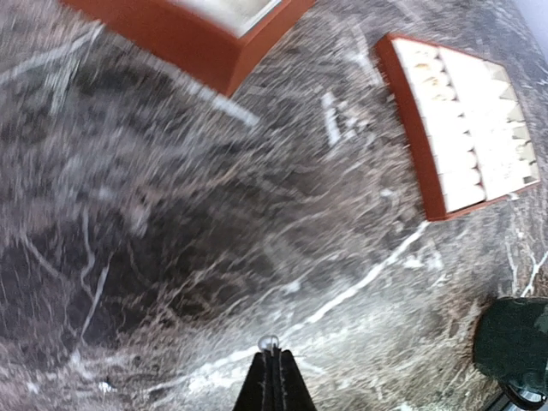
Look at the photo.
depth to point x=497, y=183 - 0.208 metres
proximity winner point x=419, y=124 vs point x=50, y=251 - point x=50, y=251
range point x=419, y=124 to point x=497, y=183 - 0.102 metres
sensor-to-point x=167, y=196 distance - 0.157 metres
point x=451, y=302 observed depth - 0.205 metres
farthest of point x=457, y=313 and point x=123, y=350 - point x=457, y=313
